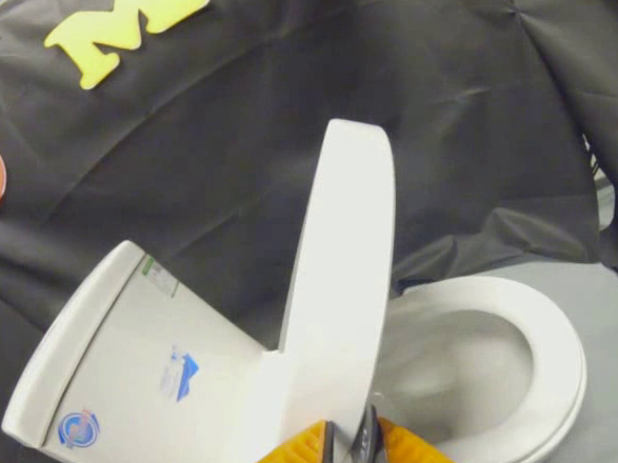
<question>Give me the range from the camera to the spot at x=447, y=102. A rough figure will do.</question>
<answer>About 0.75 m</answer>
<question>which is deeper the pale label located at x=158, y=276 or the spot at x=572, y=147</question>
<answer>The spot at x=572, y=147</answer>
